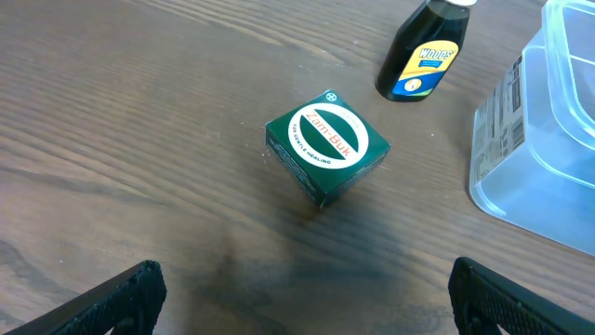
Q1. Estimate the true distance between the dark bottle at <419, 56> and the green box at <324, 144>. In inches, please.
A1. approx 4 in

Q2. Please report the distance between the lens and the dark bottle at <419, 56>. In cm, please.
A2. The depth is 23 cm.

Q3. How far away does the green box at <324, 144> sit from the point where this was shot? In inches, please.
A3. The camera is 8 in from the green box at <324, 144>.

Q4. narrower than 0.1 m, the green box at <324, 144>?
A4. yep

